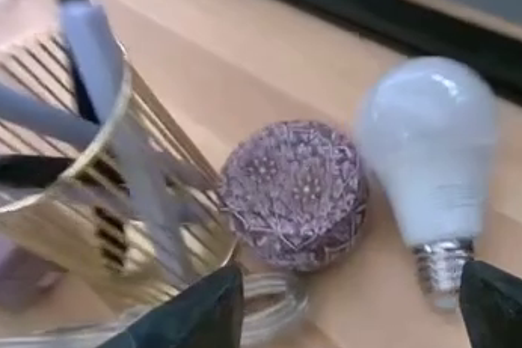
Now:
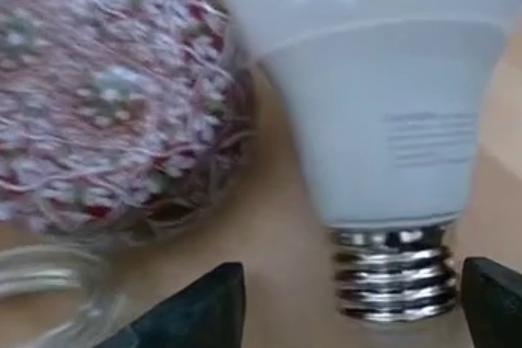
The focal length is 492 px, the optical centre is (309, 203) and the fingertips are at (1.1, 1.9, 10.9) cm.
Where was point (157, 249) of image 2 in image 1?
[325, 267]
